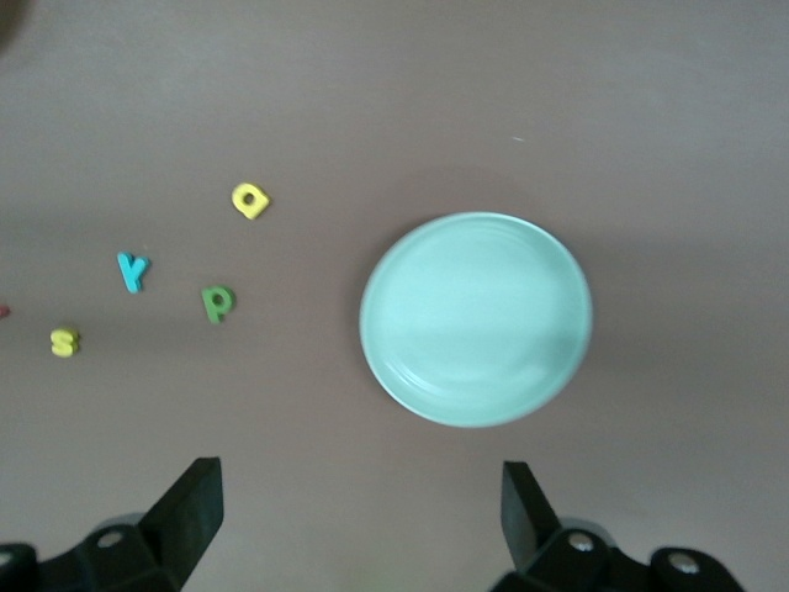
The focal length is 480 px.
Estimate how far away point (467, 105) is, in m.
0.380
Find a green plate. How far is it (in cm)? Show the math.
Position in the image: (475, 317)
Opposite edges: (359, 320), (592, 320)
Span in pixels = 592 - 359 = 233 px
Real span ~ 20.2 cm
Distance = focal length * real span / span in pixels = 480 * 20.2 / 233 = 41.6 cm
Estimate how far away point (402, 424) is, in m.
0.473
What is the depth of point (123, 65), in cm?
36.9
